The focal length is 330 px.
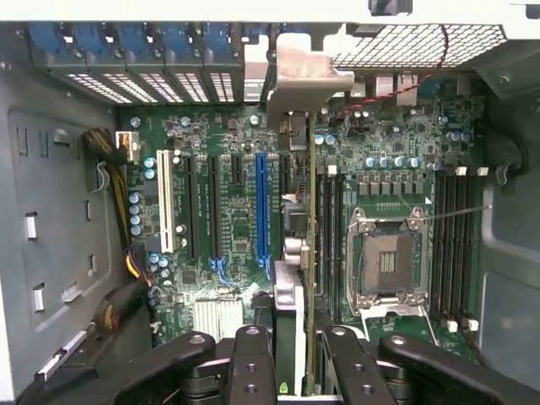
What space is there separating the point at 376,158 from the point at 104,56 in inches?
8.84

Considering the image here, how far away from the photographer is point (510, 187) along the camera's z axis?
28.1 centimetres

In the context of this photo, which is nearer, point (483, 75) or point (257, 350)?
point (257, 350)

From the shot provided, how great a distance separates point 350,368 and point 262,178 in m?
0.211

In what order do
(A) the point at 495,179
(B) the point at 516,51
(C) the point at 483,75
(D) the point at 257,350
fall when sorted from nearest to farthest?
(D) the point at 257,350 → (B) the point at 516,51 → (C) the point at 483,75 → (A) the point at 495,179

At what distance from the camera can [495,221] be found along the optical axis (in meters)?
0.298

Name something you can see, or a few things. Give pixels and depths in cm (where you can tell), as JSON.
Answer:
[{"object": "green motherboard", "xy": [397, 153], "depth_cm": 29.8}, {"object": "gpu", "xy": [310, 254]}, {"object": "silvery metal bracket", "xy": [306, 76]}]

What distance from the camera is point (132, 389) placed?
78 millimetres

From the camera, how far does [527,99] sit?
0.252 meters

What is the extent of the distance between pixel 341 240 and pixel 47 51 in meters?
0.246

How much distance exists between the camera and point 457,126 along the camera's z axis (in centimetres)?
30.0

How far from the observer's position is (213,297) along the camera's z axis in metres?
0.300

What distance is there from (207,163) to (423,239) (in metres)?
0.209

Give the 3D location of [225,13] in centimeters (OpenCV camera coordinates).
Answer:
(-1.8, -7.9, 13.5)

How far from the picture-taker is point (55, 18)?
131 millimetres

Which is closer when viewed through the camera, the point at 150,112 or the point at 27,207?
the point at 27,207

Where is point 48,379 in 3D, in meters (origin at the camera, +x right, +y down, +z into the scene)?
(-0.114, 0.089, 0.170)

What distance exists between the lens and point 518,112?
26.4 cm
